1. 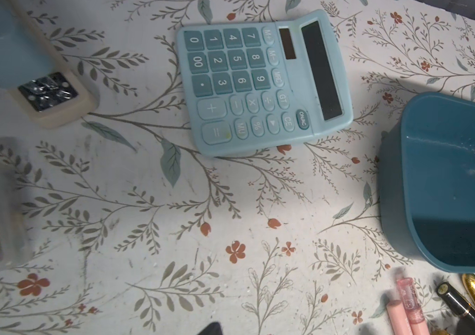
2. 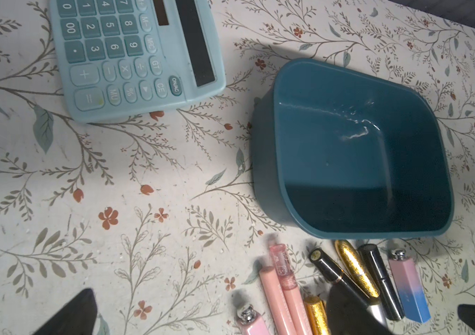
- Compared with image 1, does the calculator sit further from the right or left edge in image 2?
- Right
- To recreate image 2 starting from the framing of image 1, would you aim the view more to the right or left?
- Right
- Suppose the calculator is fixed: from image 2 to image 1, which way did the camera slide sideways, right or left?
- Left
